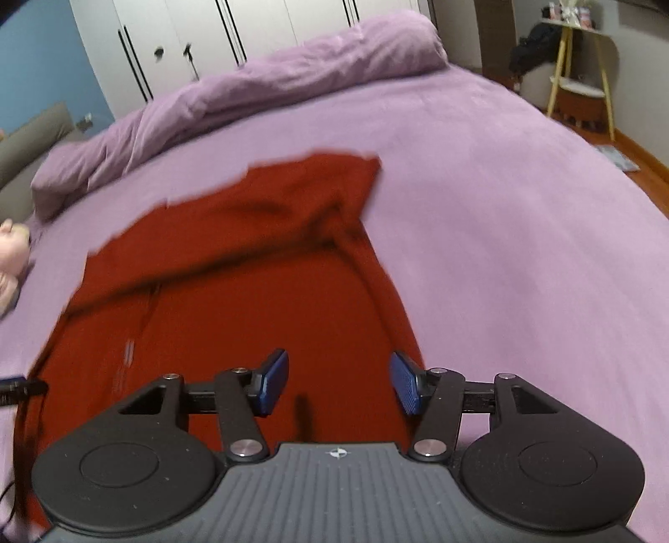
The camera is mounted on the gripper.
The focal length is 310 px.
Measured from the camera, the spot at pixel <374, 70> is 65 centimeters away.
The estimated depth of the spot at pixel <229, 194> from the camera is 39 centimeters.
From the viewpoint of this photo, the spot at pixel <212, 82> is 69 centimeters away.
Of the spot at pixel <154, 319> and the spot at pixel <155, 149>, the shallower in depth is the spot at pixel <154, 319>.
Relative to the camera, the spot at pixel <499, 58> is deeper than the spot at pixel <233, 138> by 139 centimeters.
